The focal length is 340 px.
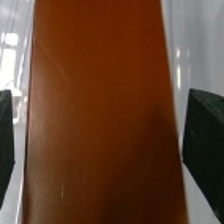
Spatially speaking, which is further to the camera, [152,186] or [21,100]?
[21,100]

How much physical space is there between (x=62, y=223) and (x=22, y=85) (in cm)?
11.4

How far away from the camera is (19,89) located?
17.0cm

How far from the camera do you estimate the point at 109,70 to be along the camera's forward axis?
0.080 m

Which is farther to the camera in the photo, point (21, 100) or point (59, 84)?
point (21, 100)

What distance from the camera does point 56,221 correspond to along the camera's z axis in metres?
0.068

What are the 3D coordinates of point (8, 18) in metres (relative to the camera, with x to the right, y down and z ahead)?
(-0.058, -0.053, 0.184)

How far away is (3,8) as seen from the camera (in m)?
0.186

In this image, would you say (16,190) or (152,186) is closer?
(152,186)

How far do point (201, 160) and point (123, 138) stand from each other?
2.5 cm

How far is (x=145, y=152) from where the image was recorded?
78mm

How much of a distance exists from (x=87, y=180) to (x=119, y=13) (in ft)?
0.141

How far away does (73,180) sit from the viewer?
0.071 m

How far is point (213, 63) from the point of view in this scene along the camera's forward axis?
19.1 centimetres

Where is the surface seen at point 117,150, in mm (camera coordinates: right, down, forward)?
(1, 8, 75)

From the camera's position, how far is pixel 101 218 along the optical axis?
70mm
